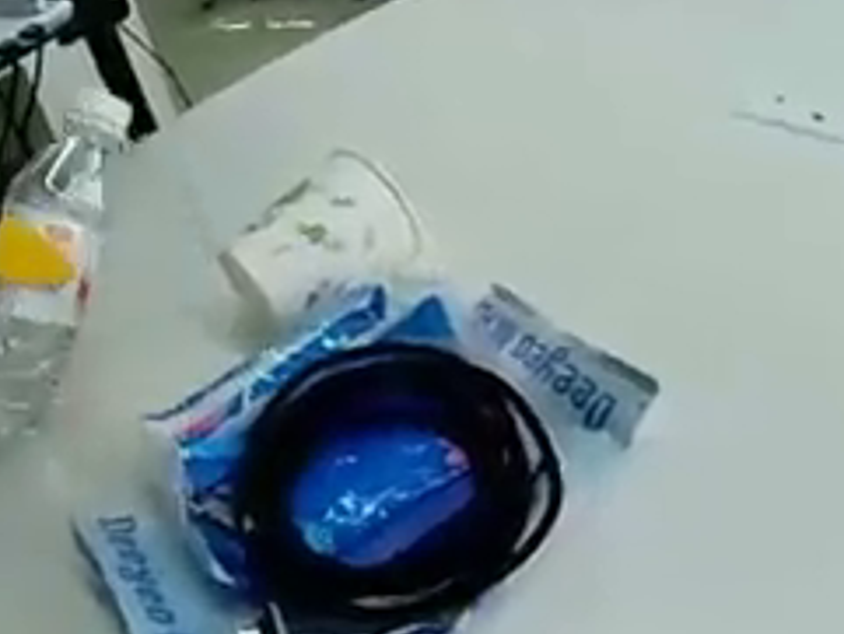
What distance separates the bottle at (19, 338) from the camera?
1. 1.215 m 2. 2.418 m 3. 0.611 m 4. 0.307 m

4

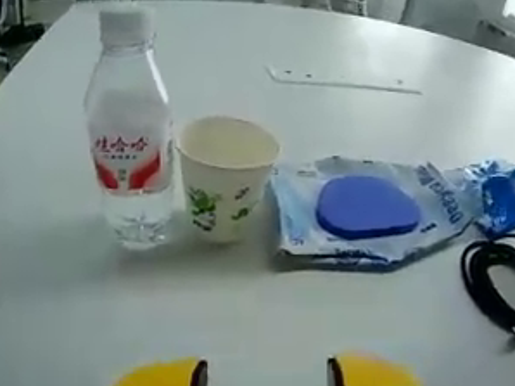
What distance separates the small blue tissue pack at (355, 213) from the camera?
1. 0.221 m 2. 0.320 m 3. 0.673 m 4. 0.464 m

2

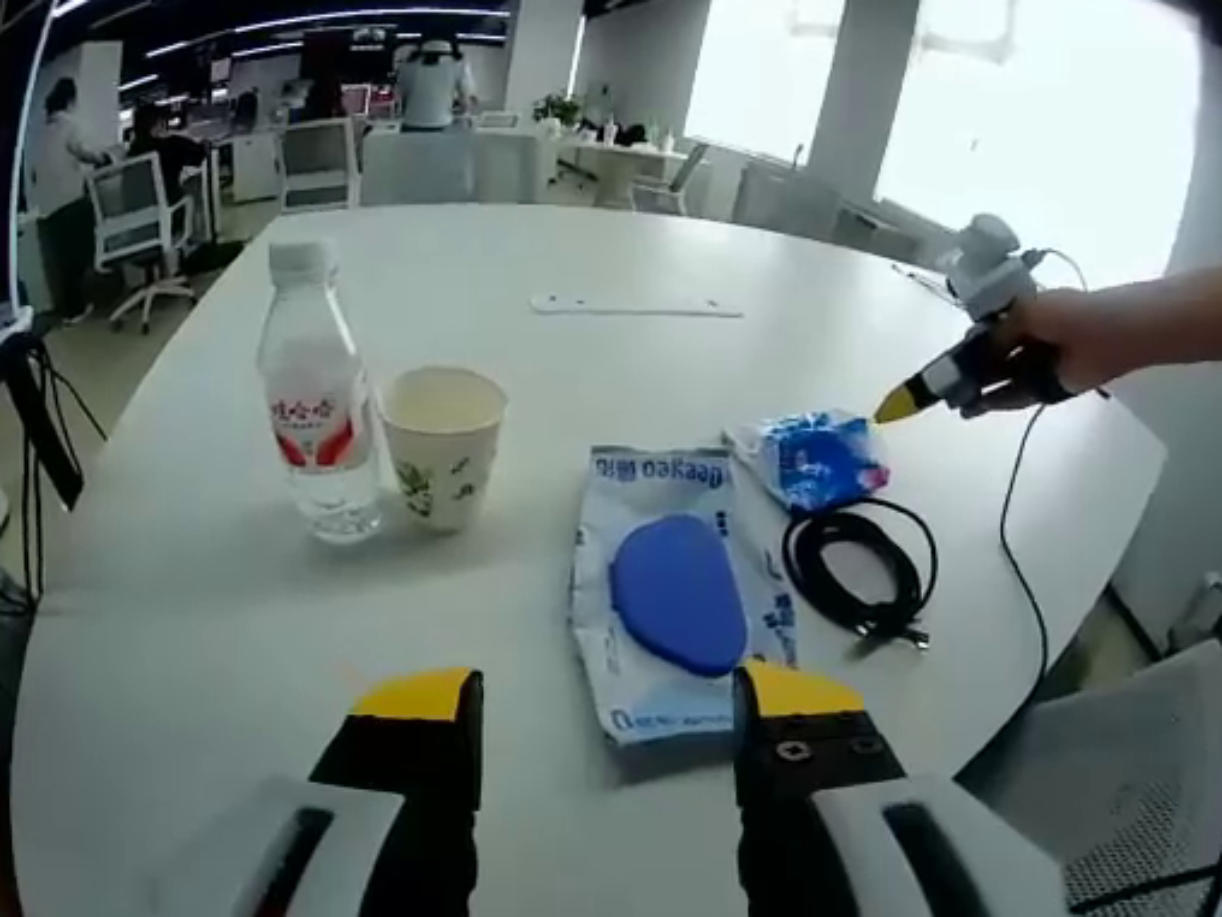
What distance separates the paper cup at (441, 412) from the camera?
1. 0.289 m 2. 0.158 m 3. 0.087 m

1

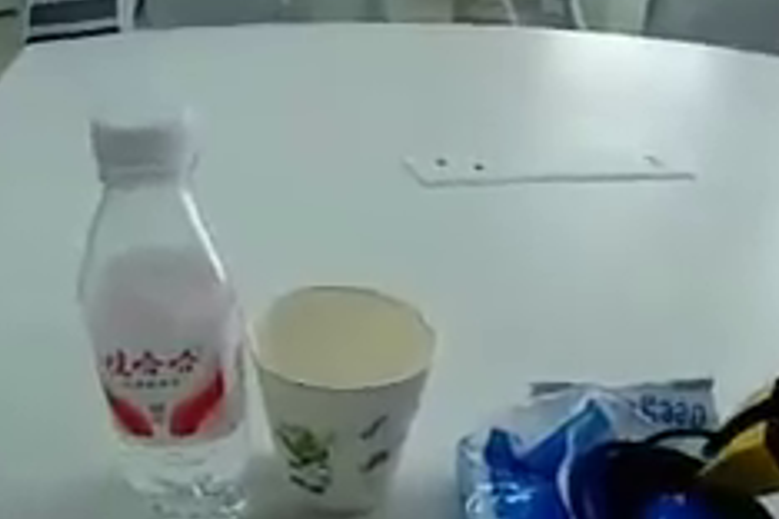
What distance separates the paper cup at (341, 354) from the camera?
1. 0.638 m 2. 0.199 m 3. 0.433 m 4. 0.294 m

4

